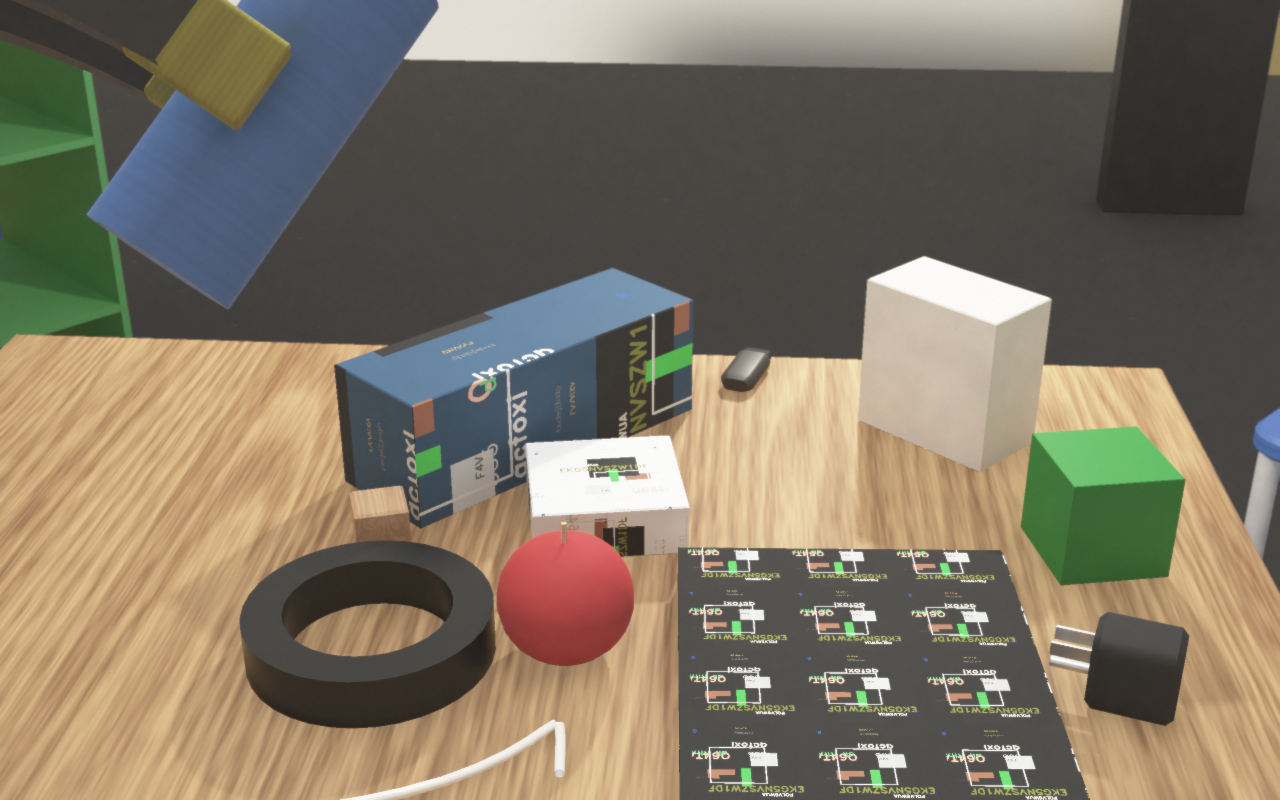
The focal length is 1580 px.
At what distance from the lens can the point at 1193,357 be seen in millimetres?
3153

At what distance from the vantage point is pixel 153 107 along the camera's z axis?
4.75 meters

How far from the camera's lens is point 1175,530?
2.494 ft

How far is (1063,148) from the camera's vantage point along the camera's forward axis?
4.39m

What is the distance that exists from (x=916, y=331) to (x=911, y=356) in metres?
0.02

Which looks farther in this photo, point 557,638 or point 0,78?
point 0,78

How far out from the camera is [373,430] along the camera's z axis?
81.6 cm

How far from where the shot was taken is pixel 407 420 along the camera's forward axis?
2.583ft

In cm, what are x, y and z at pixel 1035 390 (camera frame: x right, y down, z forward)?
(22.0, -0.5, 87.8)

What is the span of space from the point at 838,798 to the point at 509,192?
11.614ft

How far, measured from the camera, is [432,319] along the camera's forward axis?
3.32 metres

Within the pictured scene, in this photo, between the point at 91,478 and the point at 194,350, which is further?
the point at 194,350

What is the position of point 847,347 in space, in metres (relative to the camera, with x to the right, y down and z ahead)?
(0.420, -0.106, 3.195)

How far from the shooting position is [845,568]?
74.9 cm

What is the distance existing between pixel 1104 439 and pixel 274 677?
1.358 feet

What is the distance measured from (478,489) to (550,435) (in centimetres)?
5.2

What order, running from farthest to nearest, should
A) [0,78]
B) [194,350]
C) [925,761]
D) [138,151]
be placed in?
[0,78] → [194,350] → [925,761] → [138,151]
